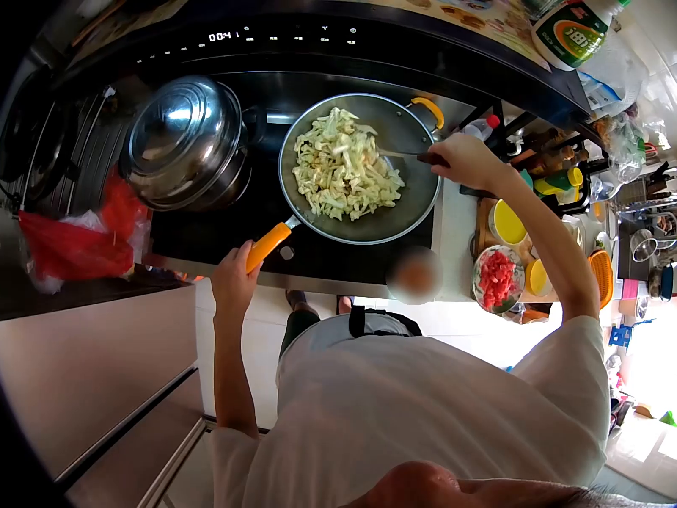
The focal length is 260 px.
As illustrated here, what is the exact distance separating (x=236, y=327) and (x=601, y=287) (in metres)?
1.36

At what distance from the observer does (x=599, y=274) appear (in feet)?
2.32

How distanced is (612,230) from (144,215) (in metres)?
1.92

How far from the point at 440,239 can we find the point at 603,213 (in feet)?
3.13

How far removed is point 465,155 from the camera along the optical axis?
11.99 inches

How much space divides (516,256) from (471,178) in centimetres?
52.7

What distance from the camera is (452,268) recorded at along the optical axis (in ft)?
2.33

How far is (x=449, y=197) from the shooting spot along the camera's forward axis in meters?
0.72

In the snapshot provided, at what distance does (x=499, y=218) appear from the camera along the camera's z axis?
2.008 feet

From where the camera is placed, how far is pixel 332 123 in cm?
53.5

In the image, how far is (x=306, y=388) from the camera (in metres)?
0.36

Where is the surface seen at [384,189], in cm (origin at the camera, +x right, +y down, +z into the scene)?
(10.5, -15.0, 58.1)

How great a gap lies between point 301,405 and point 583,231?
1.11 meters

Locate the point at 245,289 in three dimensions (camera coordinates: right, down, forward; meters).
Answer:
(-0.161, 0.061, 0.424)

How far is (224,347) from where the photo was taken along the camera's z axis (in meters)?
0.39

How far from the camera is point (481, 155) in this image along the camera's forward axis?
0.29 metres

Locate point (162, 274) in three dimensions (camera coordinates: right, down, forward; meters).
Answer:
(-0.977, 0.117, 1.189)
